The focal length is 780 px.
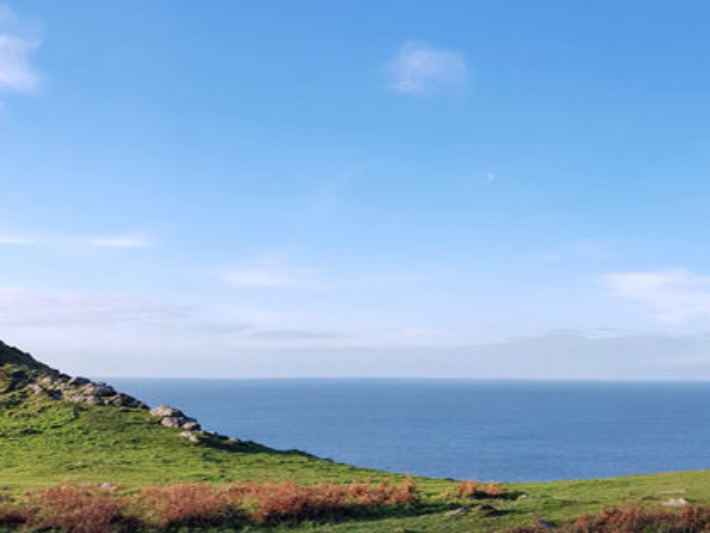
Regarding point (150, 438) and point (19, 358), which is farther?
point (19, 358)

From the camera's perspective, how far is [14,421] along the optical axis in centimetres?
5354

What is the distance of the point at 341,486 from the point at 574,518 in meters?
10.9

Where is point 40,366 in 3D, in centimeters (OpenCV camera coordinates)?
(-3088, 991, 7298)

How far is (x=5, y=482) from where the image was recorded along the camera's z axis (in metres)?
34.7

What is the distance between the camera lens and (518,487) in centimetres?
3222

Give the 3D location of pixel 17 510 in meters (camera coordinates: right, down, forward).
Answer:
(-11.16, 8.07, 24.47)

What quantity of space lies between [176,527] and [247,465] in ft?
64.6

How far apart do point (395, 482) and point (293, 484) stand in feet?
17.5

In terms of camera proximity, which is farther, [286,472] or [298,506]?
[286,472]

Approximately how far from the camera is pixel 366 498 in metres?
27.9

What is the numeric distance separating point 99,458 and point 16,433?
35.7 feet

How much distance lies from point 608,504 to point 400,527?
20.3 feet

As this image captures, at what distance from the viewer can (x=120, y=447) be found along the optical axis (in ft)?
156

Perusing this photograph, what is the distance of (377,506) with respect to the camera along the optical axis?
89.7 feet

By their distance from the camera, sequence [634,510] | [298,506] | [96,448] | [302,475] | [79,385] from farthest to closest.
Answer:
[79,385]
[96,448]
[302,475]
[298,506]
[634,510]

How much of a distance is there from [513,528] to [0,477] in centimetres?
2806

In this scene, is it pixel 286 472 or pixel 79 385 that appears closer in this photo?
pixel 286 472

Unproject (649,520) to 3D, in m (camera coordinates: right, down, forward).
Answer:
(7.05, 6.24, 20.00)

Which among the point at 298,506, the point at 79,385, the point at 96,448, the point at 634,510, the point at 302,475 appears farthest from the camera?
the point at 79,385

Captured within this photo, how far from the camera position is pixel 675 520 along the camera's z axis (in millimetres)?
19666

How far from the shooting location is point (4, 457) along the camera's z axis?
4410cm

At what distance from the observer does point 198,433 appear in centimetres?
5135
